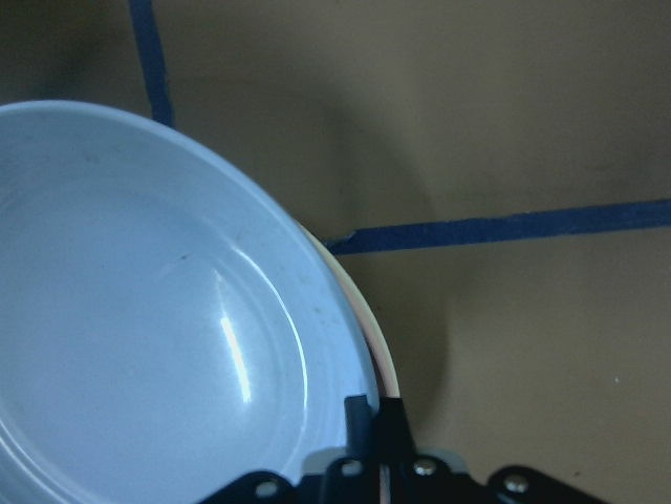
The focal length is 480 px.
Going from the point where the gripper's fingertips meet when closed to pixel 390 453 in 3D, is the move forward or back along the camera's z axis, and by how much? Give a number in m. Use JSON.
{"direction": "back", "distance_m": 0.037}

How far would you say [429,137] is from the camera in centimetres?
17.9

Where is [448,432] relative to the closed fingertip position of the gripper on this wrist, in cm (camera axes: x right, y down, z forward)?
(3.5, 1.9, 4.9)

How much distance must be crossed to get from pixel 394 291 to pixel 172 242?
3.46 inches

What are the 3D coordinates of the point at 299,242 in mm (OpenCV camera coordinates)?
(-14, -2, 158)

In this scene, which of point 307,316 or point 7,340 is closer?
point 307,316

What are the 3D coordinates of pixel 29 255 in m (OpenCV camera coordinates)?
(-0.120, 0.003, 0.186)

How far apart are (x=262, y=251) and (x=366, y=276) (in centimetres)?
4.7

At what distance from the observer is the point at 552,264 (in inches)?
7.21

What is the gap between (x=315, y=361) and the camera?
0.590 ft

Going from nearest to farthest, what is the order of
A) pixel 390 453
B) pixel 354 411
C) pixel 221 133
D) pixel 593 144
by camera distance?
pixel 390 453 < pixel 354 411 < pixel 593 144 < pixel 221 133

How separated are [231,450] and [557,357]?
0.445 ft

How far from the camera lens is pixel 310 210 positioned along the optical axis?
0.194 metres

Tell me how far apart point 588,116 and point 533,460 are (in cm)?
14.1

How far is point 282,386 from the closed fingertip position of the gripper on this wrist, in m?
0.045

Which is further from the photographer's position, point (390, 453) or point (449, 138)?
point (449, 138)

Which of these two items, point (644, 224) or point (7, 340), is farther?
point (7, 340)

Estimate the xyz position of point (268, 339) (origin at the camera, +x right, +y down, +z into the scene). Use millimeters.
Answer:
(-28, 35, 185)

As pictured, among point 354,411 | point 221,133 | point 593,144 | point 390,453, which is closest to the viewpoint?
point 390,453

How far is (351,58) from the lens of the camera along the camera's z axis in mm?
177

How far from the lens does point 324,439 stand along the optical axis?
0.183 metres

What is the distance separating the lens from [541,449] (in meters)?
0.204

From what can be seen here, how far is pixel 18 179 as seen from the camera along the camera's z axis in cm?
17.1

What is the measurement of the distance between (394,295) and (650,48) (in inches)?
4.86

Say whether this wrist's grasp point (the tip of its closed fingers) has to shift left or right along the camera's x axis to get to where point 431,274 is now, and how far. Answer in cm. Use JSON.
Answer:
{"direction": "right", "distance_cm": 2.5}

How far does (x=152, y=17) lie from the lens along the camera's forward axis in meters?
0.185

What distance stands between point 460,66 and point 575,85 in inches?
1.55
